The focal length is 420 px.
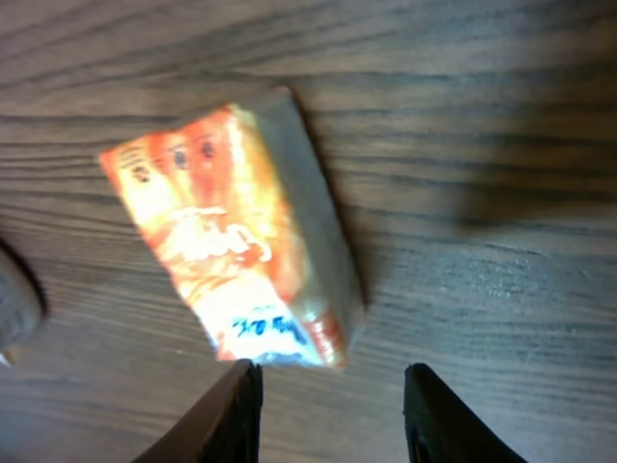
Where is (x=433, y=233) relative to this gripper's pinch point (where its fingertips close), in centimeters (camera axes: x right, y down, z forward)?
(2.7, -3.4, 1.7)

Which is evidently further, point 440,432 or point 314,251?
point 314,251

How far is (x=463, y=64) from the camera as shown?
0.292 ft

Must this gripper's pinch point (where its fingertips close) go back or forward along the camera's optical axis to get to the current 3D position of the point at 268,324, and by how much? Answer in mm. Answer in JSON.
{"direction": "forward", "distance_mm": 19}

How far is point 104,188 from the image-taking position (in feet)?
0.532

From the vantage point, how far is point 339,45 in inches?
3.90

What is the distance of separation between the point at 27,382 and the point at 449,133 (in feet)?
1.057

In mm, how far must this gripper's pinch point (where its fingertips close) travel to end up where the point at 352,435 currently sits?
91

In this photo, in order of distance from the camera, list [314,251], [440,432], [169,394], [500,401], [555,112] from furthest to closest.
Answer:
[169,394], [500,401], [314,251], [555,112], [440,432]

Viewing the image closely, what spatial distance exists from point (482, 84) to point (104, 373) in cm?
24.0

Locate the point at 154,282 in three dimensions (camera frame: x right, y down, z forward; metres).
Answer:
(-0.063, 0.021, 0.177)

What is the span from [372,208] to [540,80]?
5.2 centimetres

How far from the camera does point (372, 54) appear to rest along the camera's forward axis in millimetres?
97

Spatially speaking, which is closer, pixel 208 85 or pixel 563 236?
pixel 563 236

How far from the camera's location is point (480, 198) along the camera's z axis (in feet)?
0.333

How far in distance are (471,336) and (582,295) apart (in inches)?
1.32

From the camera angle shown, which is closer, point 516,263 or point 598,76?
point 598,76

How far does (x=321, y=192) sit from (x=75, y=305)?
16.4 cm

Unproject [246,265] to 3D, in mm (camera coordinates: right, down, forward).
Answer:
(-15, 9, 107)

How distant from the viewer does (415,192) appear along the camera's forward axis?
0.355ft

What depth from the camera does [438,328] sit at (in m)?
0.126

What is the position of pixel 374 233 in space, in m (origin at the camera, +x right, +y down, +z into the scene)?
(0.019, 0.001, 0.120)

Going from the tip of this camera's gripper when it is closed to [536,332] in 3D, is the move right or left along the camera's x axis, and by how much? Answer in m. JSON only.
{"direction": "right", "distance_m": 0.057}

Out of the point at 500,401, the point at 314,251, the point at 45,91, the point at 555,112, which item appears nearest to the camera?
the point at 555,112

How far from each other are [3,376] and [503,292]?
34.3 cm

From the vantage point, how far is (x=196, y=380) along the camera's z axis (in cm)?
20.2

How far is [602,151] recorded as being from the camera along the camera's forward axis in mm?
85
